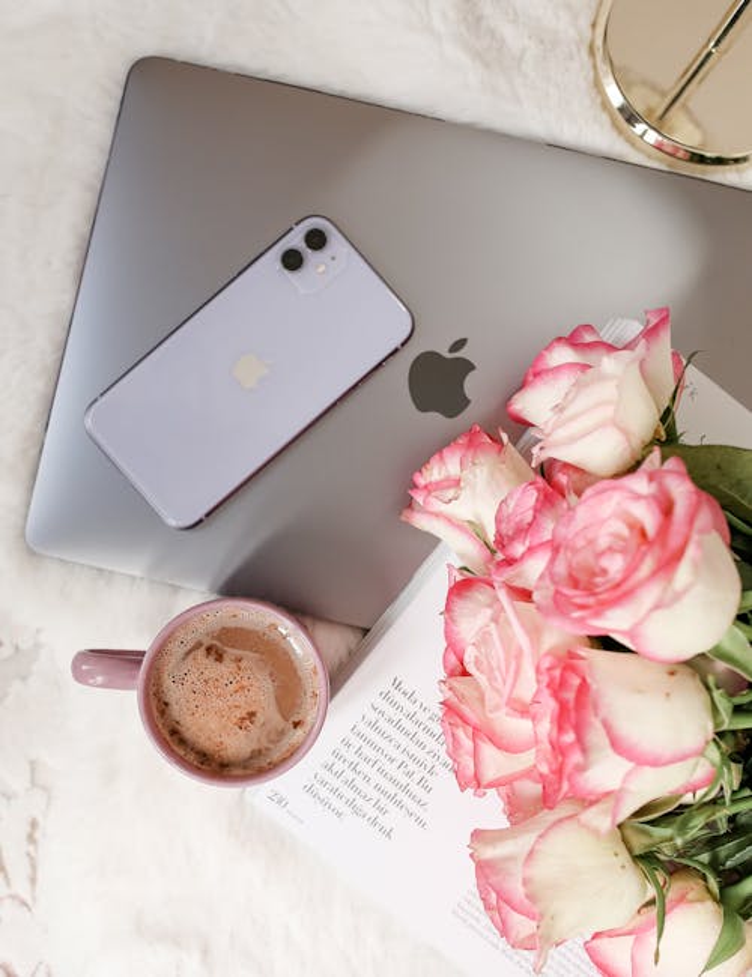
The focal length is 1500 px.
Input: Give me the depth of the pink ceramic mug.
Output: 713 millimetres.
Input: Can you estimate how long the white iphone is?
Output: I'd put the white iphone at 159 millimetres.
Input: Compute the real length of the pink ceramic mug.
Output: 123 millimetres end to end.
Input: Range to the white rose with pink edges at [599, 396]?
Output: I'd estimate 512 millimetres.
Input: Find the true width of the white iphone.
Output: That'd be about 79 millimetres.
Input: Looking at the white rose with pink edges at [599, 396], how wide is it?
Output: 60 millimetres, roughly.
Input: Give the depth of the white iphone relative to the camera.
Output: 749 millimetres from the camera.
